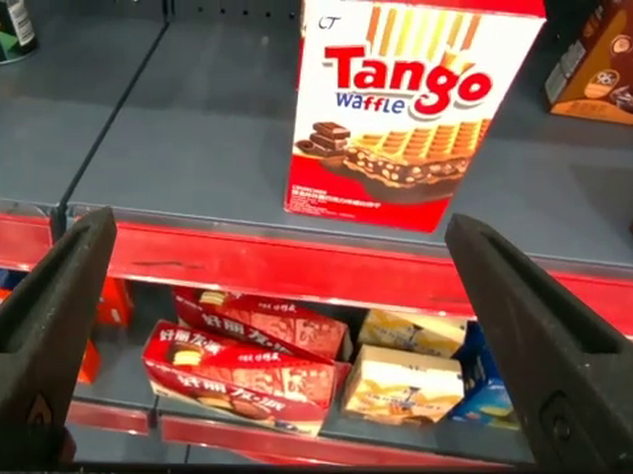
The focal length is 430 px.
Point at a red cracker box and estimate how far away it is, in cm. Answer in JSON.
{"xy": [269, 387], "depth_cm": 54.6}
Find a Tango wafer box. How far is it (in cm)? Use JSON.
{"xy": [412, 61], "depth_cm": 20.2}
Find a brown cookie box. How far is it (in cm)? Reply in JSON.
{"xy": [612, 83], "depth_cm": 35.2}
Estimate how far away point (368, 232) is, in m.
0.287
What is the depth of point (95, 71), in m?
0.407
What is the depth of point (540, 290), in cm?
9.2
